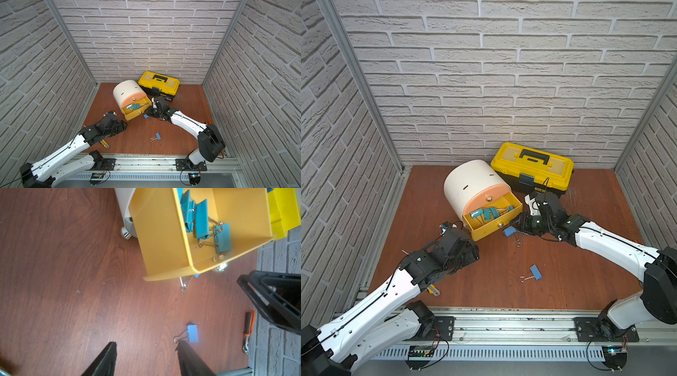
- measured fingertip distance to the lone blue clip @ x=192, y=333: 10.8 inches
